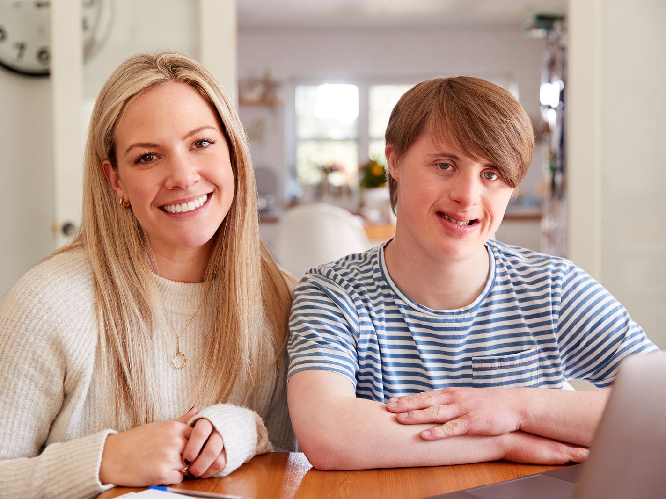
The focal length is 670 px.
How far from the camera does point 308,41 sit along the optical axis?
23.8 feet

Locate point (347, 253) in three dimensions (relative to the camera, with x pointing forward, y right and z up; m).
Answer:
(2.92, 0.06, -0.02)

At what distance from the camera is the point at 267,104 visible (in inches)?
282

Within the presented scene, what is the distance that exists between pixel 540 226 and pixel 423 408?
241 inches

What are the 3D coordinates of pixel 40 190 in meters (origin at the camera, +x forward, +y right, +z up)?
(2.78, -1.21, 0.24)

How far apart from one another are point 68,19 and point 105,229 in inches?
67.8

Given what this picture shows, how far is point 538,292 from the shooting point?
3.69 ft

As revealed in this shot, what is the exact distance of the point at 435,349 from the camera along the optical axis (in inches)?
43.7

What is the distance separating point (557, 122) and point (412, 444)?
3.16 m

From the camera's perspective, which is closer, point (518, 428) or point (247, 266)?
point (518, 428)

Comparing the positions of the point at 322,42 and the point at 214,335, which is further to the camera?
the point at 322,42

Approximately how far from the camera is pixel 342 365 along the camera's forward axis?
104cm

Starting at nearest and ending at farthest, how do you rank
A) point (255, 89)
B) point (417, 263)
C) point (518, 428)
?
point (518, 428) → point (417, 263) → point (255, 89)

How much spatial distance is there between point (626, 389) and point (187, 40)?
245cm

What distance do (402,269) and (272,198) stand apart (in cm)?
616

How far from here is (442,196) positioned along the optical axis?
3.54ft

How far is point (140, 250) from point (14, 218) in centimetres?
187

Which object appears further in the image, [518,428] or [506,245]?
[506,245]

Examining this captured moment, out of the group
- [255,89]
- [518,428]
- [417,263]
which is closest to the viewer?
[518,428]

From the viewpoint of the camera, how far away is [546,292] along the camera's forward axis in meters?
1.11

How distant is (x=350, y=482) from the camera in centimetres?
87

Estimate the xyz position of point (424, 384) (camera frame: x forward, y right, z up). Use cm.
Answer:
(111, 15, -22)

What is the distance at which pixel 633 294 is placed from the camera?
274cm
